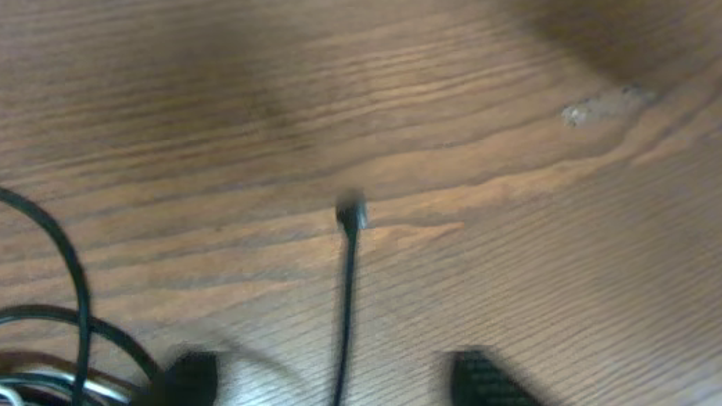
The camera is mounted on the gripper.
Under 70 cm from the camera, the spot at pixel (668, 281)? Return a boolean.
true

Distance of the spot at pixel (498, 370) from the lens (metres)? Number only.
0.081

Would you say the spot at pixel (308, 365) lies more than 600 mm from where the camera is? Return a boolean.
false

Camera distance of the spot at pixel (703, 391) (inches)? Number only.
12.2

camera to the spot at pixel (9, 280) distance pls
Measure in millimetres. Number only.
197

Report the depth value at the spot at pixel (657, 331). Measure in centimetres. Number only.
30.5

